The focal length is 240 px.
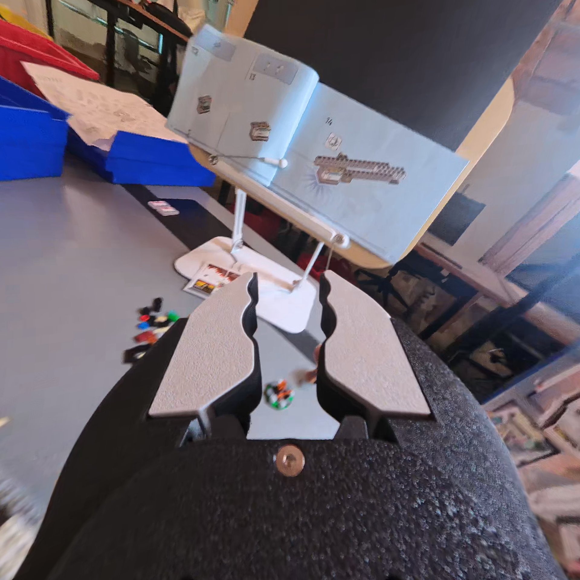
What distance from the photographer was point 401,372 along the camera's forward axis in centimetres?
7.2

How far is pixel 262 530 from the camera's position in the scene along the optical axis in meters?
0.041

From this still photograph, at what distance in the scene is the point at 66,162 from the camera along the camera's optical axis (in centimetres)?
46.1

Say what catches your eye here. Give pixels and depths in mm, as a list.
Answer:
- open instruction booklet [314,157]: 288 mm

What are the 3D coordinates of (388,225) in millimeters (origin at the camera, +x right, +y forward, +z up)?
(113, 278, 73)

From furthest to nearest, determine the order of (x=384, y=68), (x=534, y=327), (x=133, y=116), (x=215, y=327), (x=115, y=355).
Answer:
(x=534, y=327), (x=133, y=116), (x=384, y=68), (x=115, y=355), (x=215, y=327)

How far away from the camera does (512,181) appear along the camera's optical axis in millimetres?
3423

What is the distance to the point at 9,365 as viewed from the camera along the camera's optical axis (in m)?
0.195

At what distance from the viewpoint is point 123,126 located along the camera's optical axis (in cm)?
49.7

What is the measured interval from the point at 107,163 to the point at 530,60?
4821 mm

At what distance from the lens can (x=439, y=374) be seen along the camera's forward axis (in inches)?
2.83

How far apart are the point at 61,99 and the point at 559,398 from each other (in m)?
0.866

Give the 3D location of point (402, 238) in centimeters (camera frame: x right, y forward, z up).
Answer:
(12.7, 27.5, 5.9)

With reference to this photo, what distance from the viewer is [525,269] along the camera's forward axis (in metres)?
2.205

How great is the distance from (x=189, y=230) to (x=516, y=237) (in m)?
2.462

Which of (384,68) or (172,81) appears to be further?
(172,81)

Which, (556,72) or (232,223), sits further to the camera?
(556,72)

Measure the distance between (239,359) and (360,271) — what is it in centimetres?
250.3
